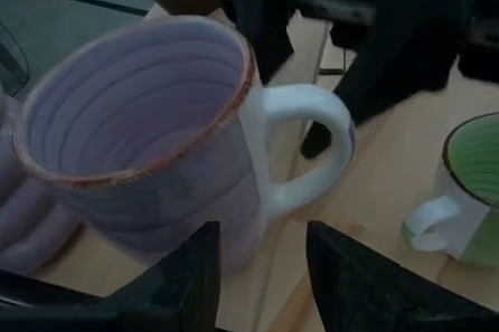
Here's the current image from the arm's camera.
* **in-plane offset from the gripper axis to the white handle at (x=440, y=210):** 125 millimetres to the right / 47 millimetres down
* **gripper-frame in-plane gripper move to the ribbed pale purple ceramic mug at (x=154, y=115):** 46 millimetres to the left / 26 millimetres up
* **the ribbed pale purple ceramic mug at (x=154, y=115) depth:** 160 millimetres
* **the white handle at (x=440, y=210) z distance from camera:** 238 millimetres
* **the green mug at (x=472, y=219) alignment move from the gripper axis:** 142 millimetres to the right / 49 millimetres down
